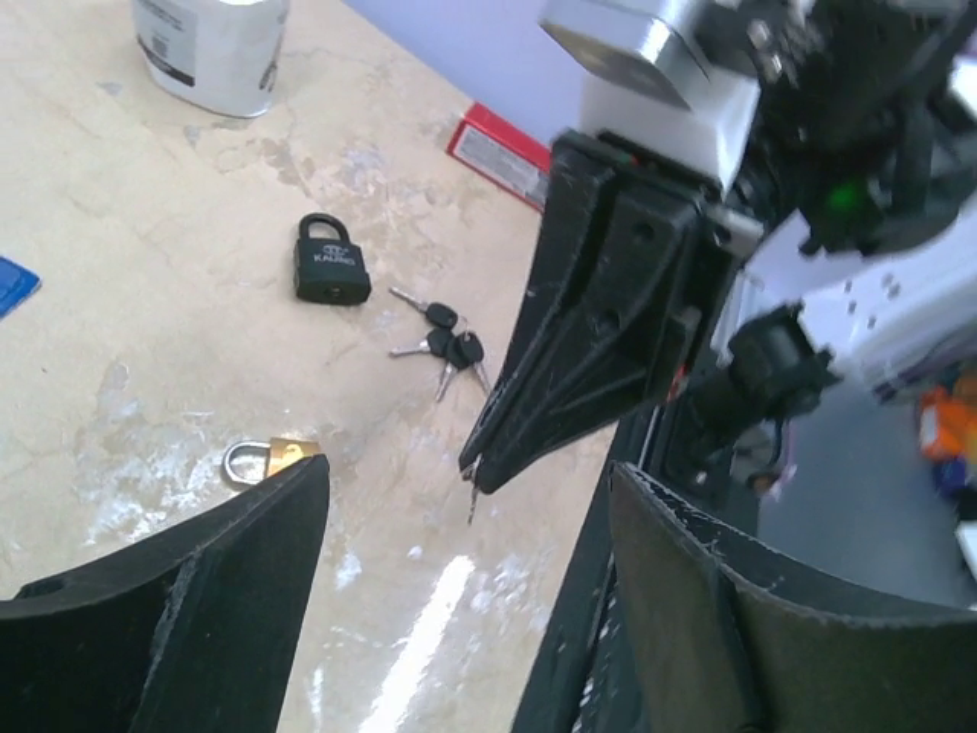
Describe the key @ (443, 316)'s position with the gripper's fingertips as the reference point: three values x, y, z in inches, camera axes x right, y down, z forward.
[-1.5, -2.8, 14.4]

